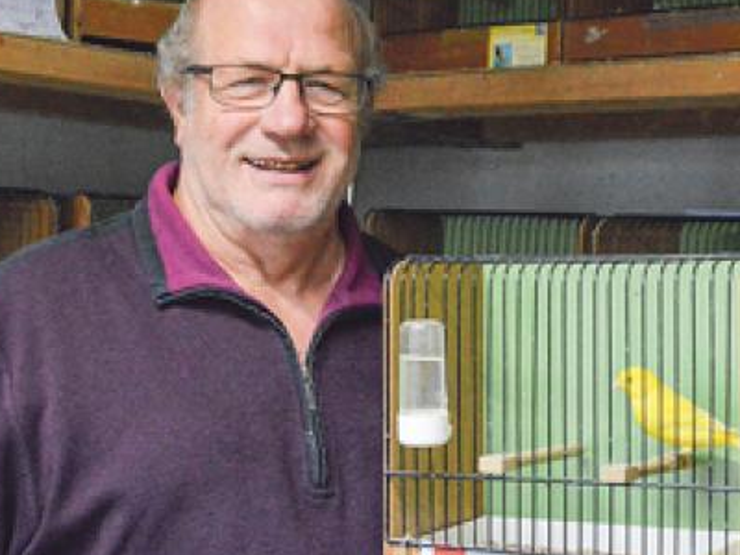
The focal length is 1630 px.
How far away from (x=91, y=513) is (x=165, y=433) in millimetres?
86

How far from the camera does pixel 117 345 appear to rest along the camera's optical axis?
138cm

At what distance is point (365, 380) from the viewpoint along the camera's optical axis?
1.45 m

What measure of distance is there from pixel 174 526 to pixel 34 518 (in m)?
0.12

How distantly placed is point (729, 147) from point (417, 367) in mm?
1157

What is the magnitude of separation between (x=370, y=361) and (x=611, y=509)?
0.25m

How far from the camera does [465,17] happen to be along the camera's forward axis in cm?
232

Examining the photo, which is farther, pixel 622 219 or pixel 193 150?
pixel 622 219

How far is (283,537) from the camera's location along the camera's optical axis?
53.5 inches

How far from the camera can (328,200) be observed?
1.41 meters

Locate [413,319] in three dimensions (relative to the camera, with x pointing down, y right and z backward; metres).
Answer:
(0.04, 0.04, -1.38)

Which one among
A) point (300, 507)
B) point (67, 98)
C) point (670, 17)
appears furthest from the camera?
point (67, 98)

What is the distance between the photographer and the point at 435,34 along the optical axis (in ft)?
7.43

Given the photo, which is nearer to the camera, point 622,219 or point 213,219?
point 213,219

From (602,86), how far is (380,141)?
0.79 m

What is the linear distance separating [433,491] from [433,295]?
17cm

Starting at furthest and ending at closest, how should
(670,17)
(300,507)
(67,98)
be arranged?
(67,98) > (670,17) > (300,507)

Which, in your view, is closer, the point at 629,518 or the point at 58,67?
the point at 629,518

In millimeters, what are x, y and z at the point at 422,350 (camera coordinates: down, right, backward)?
(60, 44, -1343)

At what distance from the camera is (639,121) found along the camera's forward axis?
2.34 meters

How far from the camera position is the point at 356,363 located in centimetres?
146

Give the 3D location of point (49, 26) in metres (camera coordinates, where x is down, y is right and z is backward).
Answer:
(-0.32, -0.40, -2.09)

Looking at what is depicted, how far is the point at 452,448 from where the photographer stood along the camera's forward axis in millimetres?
1455
